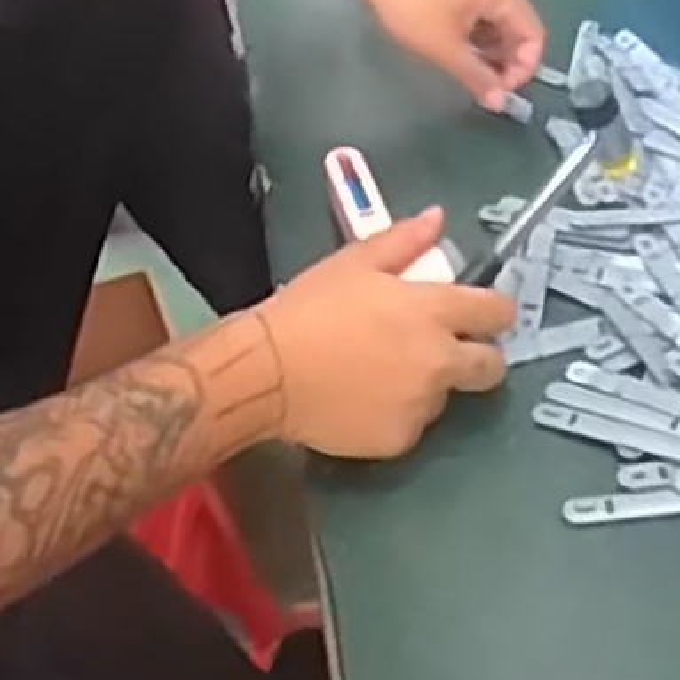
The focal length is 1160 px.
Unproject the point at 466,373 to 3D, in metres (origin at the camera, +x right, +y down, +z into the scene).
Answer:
(0.064, 0.017, 0.580)

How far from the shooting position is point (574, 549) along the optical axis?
0.56m

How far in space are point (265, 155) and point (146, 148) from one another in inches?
4.08

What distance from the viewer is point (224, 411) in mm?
547

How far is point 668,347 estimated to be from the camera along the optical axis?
0.62 metres

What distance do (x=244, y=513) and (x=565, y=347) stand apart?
0.43 m

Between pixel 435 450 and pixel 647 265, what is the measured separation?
0.585ft

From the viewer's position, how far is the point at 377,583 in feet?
1.79

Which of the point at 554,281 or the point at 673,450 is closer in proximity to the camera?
the point at 673,450

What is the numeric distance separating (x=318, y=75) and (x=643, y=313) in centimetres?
37.2

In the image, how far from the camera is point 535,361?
25.24 inches

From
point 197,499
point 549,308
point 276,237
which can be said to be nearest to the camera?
point 549,308

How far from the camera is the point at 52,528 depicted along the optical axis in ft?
1.66

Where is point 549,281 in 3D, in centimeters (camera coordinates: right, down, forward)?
(12.4, -3.5, 67.3)

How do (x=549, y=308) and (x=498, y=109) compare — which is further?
(x=498, y=109)

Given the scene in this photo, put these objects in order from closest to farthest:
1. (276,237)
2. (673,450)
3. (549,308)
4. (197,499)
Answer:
(673,450)
(549,308)
(276,237)
(197,499)

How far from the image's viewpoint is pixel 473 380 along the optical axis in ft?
1.92

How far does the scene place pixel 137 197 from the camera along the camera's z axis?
2.823ft

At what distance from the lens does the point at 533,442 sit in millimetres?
601

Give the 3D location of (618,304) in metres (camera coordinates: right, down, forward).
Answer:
(0.160, -0.020, 0.652)

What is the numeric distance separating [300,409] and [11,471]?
0.445ft

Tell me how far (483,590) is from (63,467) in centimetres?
19.9

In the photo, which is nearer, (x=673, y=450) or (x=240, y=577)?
(x=673, y=450)
